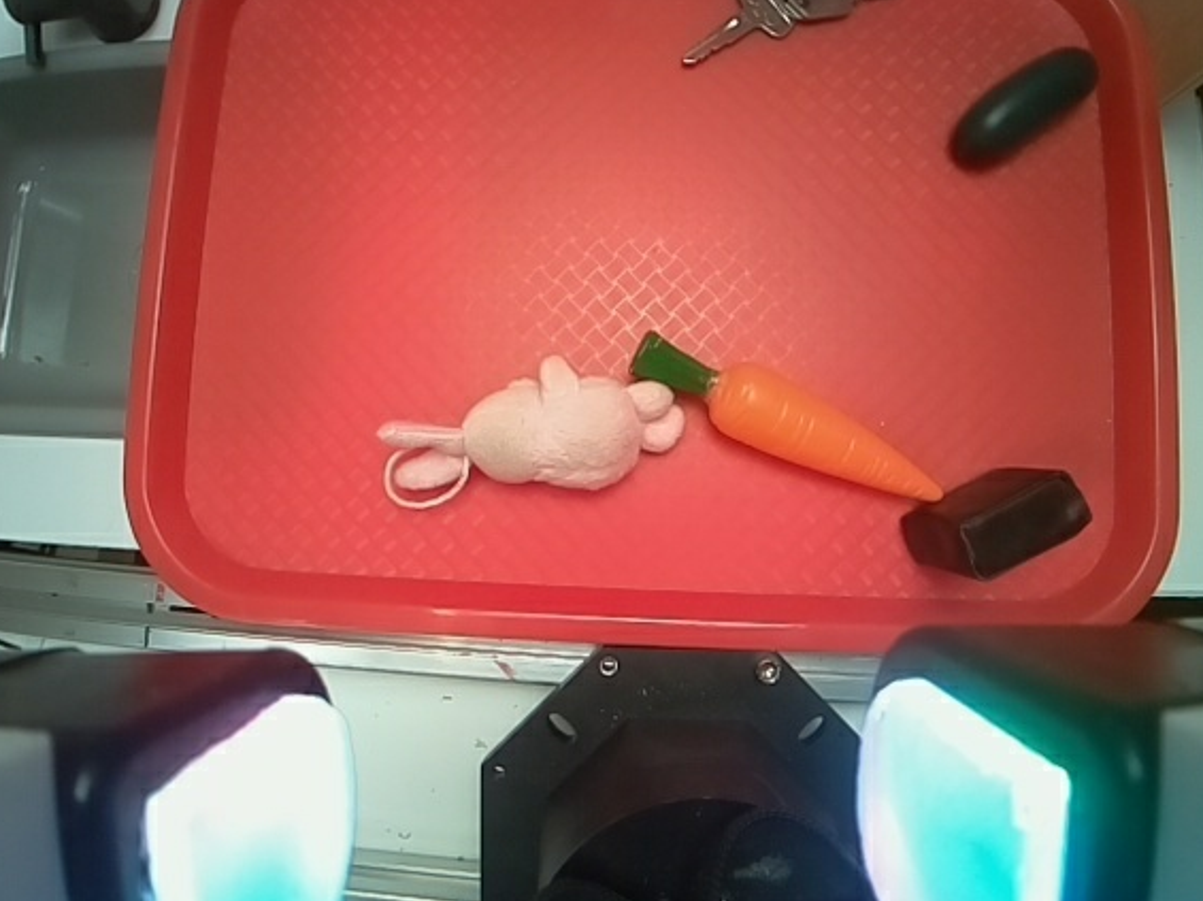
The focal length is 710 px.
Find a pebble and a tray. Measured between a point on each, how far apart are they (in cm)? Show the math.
Pebble: pixel (1027, 107), depth ≈ 29.4 cm
Tray: pixel (162, 497), depth ≈ 29.9 cm
Offset across the image ≈ 41.6 cm
Depth offset = 29.9 - 29.4 = 0.5 cm
Total distance = sqrt(offset across the image^2 + depth offset^2) = sqrt(41.6^2 + 0.5^2) = 41.6 cm
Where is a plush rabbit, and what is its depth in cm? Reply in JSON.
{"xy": [556, 435], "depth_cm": 28.4}
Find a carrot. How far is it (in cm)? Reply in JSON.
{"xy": [812, 424], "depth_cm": 28.6}
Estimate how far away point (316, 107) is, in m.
0.323
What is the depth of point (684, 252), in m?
0.313
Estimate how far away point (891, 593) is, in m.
0.297
